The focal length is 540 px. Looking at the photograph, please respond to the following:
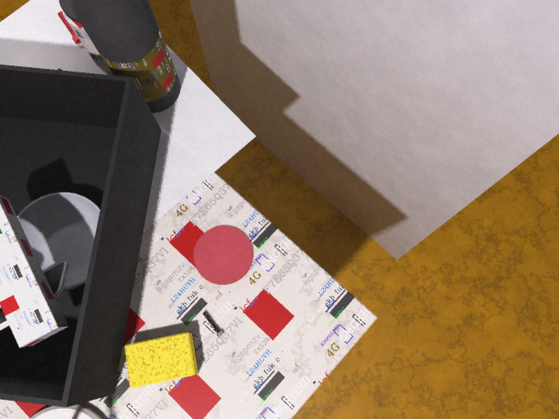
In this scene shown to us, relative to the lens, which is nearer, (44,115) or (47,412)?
(47,412)

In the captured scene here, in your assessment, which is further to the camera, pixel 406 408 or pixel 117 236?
pixel 406 408

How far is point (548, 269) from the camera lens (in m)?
1.682

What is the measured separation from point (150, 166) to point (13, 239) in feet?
0.747

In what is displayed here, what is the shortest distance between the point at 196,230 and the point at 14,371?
32.1 cm

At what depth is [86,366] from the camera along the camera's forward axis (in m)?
0.633

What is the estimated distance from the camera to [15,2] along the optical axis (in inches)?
76.43

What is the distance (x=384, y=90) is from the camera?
933 mm

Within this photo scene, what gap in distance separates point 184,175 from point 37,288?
0.277 m

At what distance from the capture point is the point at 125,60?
701mm

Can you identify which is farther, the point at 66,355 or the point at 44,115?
the point at 44,115

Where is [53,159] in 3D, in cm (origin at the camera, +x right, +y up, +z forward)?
(-35.1, 7.8, 83.6)

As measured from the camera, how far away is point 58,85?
72.1 cm

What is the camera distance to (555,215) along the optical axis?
67.92 inches

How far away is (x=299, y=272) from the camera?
79.2 cm

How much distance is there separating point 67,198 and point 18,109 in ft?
0.537

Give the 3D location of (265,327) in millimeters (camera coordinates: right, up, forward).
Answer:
(-19, -170, 773)
